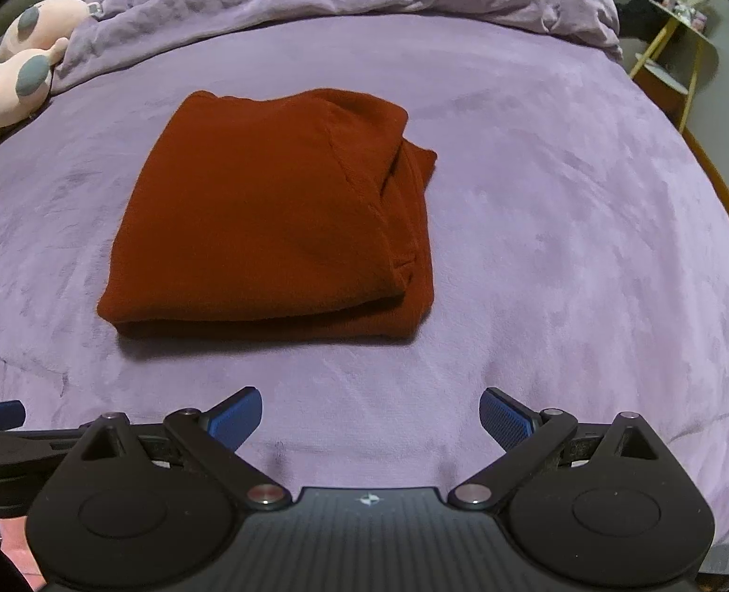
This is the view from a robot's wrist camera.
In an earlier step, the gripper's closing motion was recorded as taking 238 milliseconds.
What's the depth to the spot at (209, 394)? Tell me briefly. 208 mm from the camera.
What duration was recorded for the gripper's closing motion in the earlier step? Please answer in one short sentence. The closing motion was recorded as taking 238 milliseconds.
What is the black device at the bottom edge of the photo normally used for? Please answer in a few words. Grasping and holding objects
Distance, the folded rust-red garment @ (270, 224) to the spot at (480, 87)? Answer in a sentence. They're about 356 mm apart.
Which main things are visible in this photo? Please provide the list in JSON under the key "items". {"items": ["folded rust-red fabric item", "purple bedding", "black gripper with two blue-tipped fingers", "pale plush-like item with grey patches", "yellow-legged piece of furniture"]}
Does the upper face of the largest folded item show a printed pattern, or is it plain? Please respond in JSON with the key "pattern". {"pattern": "plain"}
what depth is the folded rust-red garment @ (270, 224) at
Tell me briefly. About 206 mm from the camera.
